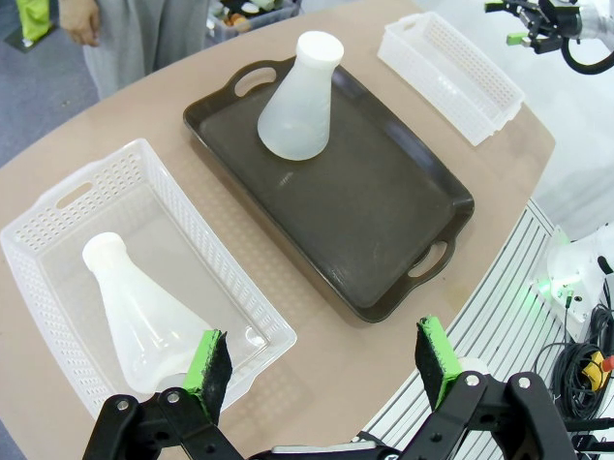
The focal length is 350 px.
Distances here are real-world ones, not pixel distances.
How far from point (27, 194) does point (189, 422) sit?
47.6 cm

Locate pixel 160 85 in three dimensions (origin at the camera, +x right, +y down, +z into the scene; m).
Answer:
(-0.232, -0.229, 0.492)

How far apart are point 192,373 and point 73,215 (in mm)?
359

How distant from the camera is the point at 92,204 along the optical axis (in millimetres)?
376

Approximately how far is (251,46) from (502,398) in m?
0.63

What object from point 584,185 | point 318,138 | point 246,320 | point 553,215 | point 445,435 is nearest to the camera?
point 445,435

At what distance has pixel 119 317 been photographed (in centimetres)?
29.9

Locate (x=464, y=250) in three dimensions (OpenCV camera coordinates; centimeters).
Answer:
(24.8, 3.1, 51.5)

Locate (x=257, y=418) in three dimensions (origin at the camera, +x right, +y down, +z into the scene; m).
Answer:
(-0.057, 0.215, 0.358)

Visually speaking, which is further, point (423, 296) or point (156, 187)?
point (423, 296)

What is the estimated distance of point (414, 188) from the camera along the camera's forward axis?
0.53 meters

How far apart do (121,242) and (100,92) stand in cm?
79.8

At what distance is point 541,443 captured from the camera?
0.203 ft

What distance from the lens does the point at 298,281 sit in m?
0.43

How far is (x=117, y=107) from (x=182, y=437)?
0.52 meters

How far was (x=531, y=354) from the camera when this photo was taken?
0.63 m

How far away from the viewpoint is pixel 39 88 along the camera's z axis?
143.8 centimetres

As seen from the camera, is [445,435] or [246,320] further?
[246,320]

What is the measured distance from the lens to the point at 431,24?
672 mm

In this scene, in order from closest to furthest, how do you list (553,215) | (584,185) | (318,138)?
(318,138), (584,185), (553,215)

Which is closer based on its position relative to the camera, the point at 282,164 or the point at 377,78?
the point at 282,164

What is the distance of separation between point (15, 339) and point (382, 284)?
485 millimetres

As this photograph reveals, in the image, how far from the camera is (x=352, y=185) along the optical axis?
498 mm
